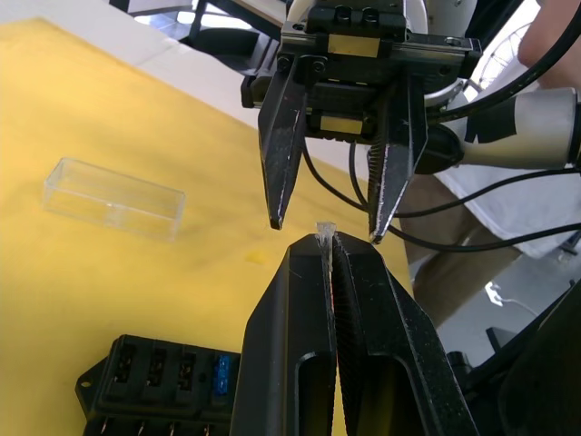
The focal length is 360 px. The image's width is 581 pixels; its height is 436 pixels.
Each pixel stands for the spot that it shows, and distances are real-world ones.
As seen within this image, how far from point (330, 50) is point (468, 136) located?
21.6cm

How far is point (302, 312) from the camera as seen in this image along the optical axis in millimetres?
65

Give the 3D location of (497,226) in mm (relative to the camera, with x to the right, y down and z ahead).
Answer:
(402, 23, 691)

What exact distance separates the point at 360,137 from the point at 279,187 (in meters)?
0.071

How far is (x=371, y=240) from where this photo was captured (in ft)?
0.348

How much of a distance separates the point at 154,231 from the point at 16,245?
8.5cm

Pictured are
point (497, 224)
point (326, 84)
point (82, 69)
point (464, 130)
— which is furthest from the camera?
point (497, 224)

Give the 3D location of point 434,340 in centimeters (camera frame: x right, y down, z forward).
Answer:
(2.5, 2.2, 6.3)

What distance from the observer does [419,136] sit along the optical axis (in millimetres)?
125

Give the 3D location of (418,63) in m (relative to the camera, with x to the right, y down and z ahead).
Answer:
(0.049, -0.058, 0.137)

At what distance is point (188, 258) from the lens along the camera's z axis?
26.9cm

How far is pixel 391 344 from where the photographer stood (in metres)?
0.060

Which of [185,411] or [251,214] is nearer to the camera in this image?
[185,411]

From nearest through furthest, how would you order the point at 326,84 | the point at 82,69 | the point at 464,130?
the point at 326,84
the point at 464,130
the point at 82,69

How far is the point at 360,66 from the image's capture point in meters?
0.144

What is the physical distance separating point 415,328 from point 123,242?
236 mm

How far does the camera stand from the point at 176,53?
0.600m

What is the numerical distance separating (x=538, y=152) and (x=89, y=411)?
14.03 inches

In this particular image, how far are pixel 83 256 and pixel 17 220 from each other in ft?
0.157

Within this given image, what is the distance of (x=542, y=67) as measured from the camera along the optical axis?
0.135 metres

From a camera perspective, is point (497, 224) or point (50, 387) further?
point (497, 224)

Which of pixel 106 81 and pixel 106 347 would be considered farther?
pixel 106 81

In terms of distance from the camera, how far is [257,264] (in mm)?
297
